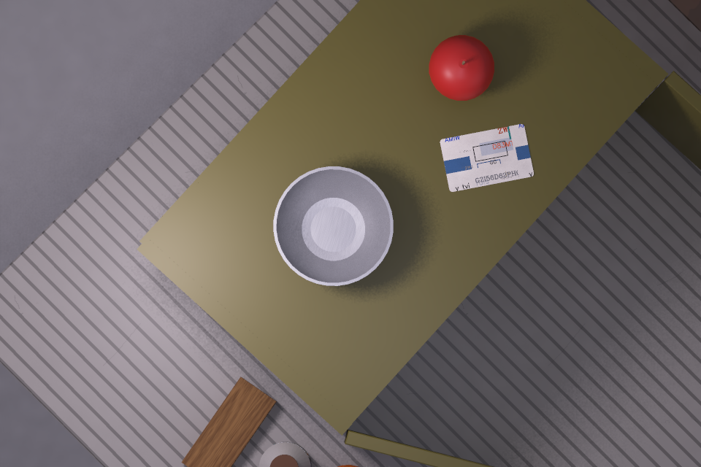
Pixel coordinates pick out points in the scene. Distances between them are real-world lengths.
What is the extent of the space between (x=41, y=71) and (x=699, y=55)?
1.164m

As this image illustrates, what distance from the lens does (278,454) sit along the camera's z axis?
2589 mm

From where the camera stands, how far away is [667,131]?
105.50 inches

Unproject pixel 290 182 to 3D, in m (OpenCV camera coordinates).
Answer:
(-0.060, -0.051, 2.466)

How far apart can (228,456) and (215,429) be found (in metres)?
0.032

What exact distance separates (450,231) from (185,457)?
0.417m

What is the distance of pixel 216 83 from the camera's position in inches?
107.12

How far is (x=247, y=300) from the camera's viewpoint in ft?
8.060

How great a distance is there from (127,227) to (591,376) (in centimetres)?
53.4

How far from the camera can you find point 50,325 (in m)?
2.700

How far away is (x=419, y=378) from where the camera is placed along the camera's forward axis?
2.698m

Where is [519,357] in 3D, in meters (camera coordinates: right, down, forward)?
(0.185, 0.136, 2.700)

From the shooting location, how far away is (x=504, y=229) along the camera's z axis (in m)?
2.463

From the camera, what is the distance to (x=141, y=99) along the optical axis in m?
3.541

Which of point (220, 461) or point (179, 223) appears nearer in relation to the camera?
point (179, 223)

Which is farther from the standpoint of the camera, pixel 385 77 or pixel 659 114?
pixel 659 114
